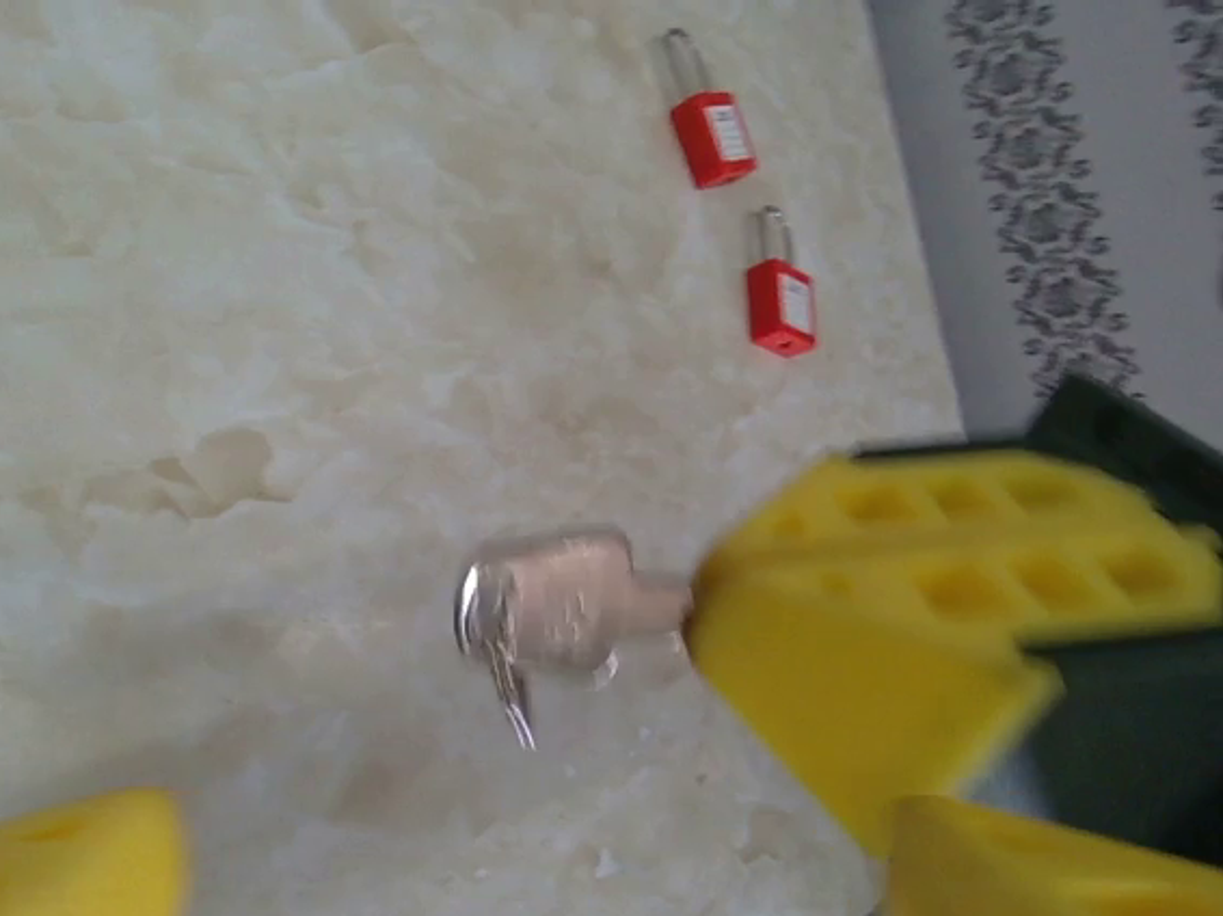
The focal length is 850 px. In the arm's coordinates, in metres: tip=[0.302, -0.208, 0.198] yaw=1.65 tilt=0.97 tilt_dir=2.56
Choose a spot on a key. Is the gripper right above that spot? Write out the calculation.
Key: pixel (552, 612)
Spot straight below the gripper: (75, 778)
Error right in the picture ≈ 0.008 m
Error up in the picture ≈ 0.026 m
Picture right, in the arm's axes = (cos(yaw), sin(yaw)) = (cos(1.65), sin(1.65)) = (-0.079, 0.997)
Picture up, in the arm's axes = (-sin(yaw), cos(yaw)) = (-0.997, -0.079)
Move = error right · picture right + error up · picture up = 0.008 · (-0.079, 0.997) + 0.026 · (-0.997, -0.079) = (-0.027, 0.006) m
Goal = tip + move = (0.302, -0.208) + (-0.027, 0.006) = (0.275, -0.202) m
Distance to move = √((-0.027)² + 0.006²) = 0.028 m
Lined up (within 0.02 m)? 0.028 ≥ 0.02, so no
